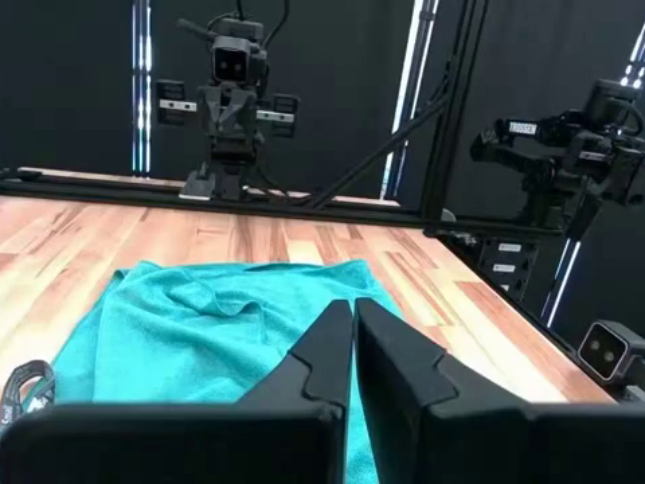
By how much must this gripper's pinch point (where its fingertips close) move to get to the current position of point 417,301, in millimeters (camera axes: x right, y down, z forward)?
(109, 54, 433)

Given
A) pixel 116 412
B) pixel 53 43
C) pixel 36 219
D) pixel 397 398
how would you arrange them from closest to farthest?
pixel 116 412 < pixel 397 398 < pixel 36 219 < pixel 53 43

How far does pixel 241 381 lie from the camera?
354 mm

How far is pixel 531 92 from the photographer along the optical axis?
1651 mm

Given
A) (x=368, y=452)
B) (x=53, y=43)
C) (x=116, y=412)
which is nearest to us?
(x=116, y=412)

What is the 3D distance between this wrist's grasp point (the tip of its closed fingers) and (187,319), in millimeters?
352

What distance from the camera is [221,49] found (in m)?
0.564

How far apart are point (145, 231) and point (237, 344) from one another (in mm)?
344

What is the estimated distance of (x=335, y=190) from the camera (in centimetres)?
84.3

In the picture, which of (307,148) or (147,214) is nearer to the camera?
(147,214)

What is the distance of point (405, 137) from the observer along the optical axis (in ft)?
2.674

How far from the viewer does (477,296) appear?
580 millimetres

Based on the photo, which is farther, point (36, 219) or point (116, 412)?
point (36, 219)

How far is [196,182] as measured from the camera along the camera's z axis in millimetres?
844

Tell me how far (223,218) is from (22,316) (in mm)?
378

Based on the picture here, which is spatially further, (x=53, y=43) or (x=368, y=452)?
(x=53, y=43)

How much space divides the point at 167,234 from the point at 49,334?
0.911ft

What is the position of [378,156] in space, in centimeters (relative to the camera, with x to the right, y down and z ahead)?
(10.6, -16.1, 82.8)

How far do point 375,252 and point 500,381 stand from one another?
31.8 cm

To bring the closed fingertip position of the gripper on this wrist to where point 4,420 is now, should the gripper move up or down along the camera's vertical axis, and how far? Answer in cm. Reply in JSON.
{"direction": "down", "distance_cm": 9.2}

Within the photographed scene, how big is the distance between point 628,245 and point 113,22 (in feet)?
7.530

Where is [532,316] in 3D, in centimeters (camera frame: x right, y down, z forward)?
(26.3, 9.3, 54.4)

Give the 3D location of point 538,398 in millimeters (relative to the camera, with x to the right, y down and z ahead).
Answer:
(193, 140, 388)

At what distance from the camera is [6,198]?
706mm

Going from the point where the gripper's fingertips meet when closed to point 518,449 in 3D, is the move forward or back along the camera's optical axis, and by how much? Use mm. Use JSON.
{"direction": "back", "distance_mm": 71}

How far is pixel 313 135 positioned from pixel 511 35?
31.47 inches

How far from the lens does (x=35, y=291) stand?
45.2 cm
